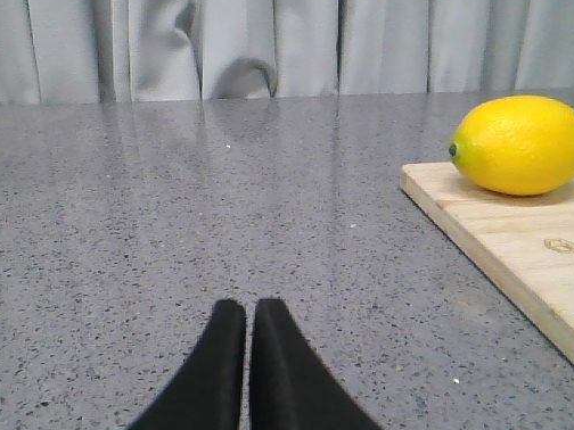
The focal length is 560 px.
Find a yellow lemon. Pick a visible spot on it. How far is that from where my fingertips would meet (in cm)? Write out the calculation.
Where the fingertips would meet: pixel (248, 339), depth ≈ 11.6 cm
Yellow lemon: pixel (521, 145), depth ≈ 33.6 cm
Ahead = object depth − fingertip depth = 33.6 − 11.6 = 22.0 cm
Right of the fingertips ≈ 16.1 cm
Down from the fingertips ≈ -5.4 cm
Straight-line distance = √(ahead² + right² + down²) = √(22.0² + 16.1² + (-5.4)²) = 27.8 cm
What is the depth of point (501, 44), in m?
0.75
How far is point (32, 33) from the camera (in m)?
0.68
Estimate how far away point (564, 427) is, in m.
0.21
